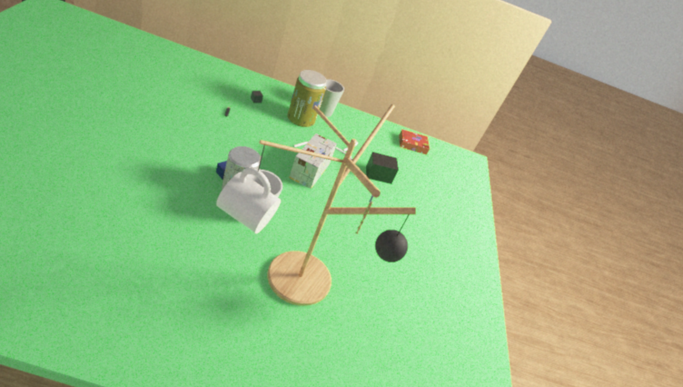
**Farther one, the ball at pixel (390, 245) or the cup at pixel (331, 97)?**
cup

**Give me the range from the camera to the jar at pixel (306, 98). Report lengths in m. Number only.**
1.37

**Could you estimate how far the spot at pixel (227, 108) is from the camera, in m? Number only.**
1.39

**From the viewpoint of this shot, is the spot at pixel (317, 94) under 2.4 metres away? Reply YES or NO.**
YES

